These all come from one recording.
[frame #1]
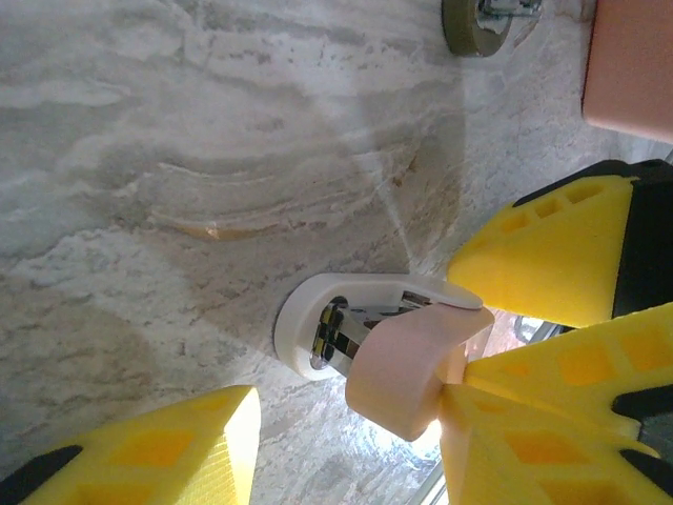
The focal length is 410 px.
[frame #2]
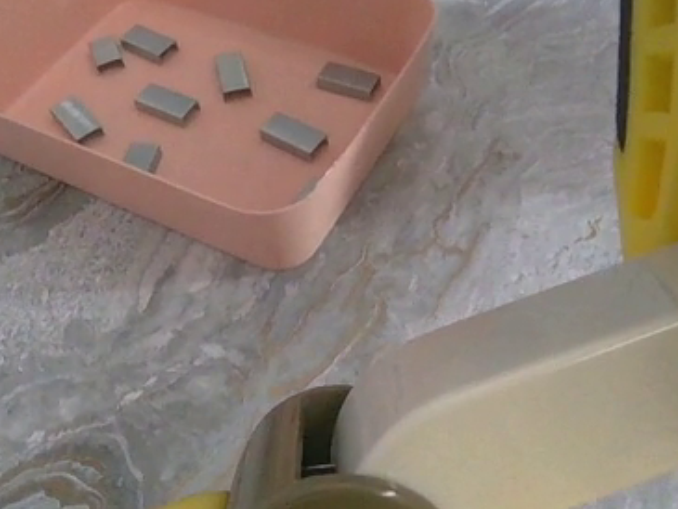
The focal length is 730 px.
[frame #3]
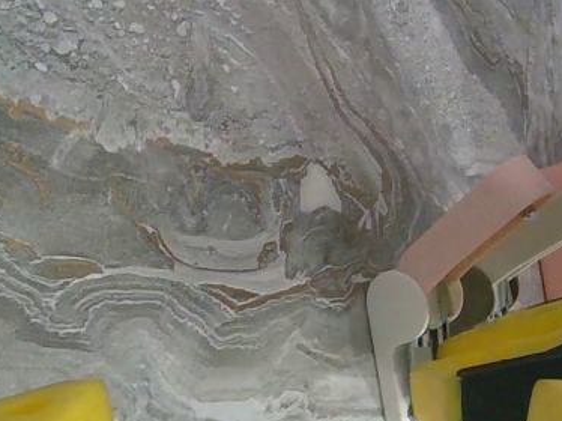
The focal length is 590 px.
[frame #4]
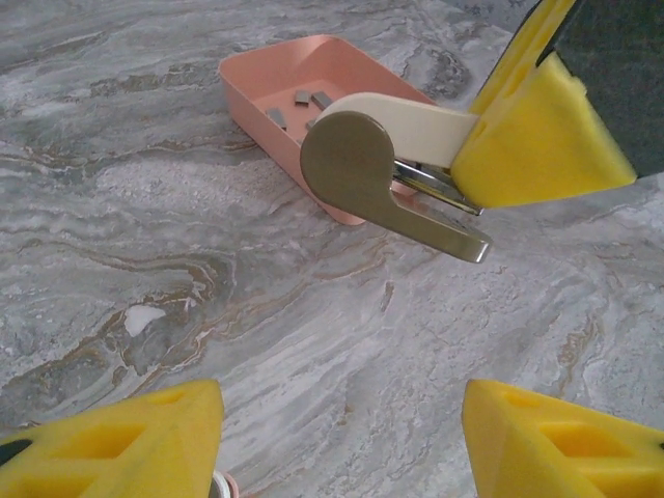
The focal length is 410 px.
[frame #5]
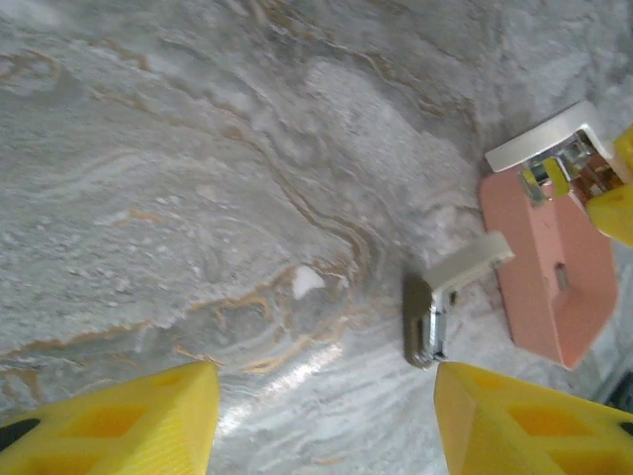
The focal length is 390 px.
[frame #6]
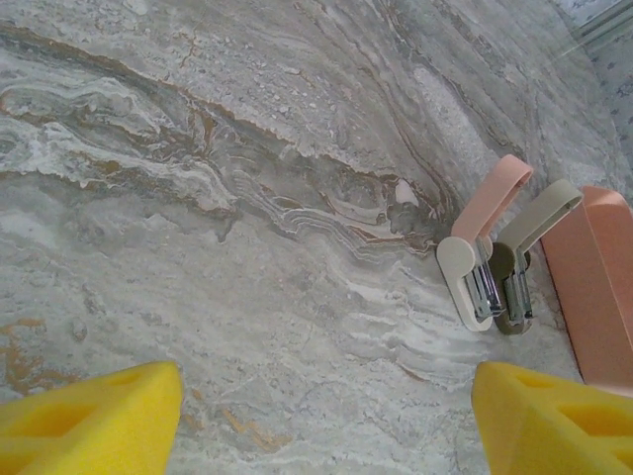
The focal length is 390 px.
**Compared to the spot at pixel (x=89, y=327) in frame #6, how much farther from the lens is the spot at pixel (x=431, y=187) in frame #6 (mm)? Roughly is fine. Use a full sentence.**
Along the depth axis, the spot at pixel (x=431, y=187) in frame #6 lies beyond the spot at pixel (x=89, y=327) in frame #6 by 145mm.

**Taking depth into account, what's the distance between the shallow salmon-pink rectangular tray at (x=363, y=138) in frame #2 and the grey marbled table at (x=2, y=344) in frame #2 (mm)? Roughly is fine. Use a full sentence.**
The estimated distance from the grey marbled table at (x=2, y=344) in frame #2 to the shallow salmon-pink rectangular tray at (x=363, y=138) in frame #2 is 151mm.

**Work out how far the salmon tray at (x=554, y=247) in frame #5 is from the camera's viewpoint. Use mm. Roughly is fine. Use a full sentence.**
Looking through the camera, the salmon tray at (x=554, y=247) in frame #5 is about 392mm away.

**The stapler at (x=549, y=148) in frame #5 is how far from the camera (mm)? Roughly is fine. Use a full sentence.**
The range from the camera to the stapler at (x=549, y=148) in frame #5 is 153mm.

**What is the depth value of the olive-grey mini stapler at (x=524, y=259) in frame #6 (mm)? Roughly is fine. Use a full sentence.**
The olive-grey mini stapler at (x=524, y=259) in frame #6 appears at a camera distance of 276mm.

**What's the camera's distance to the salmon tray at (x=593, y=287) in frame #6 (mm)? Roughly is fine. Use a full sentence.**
The scene depth at the salmon tray at (x=593, y=287) in frame #6 is 315mm.

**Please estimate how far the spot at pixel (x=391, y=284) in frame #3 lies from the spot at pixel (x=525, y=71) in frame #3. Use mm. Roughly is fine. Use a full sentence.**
Between the spot at pixel (x=391, y=284) in frame #3 and the spot at pixel (x=525, y=71) in frame #3, the distance is 212mm.

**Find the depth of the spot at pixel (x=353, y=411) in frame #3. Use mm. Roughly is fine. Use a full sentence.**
The estimated depth of the spot at pixel (x=353, y=411) in frame #3 from the camera is 209mm.

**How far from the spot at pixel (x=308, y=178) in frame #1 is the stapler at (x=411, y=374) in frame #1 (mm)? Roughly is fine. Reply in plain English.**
Straight-line distance, the stapler at (x=411, y=374) in frame #1 to the spot at pixel (x=308, y=178) in frame #1: 48mm.

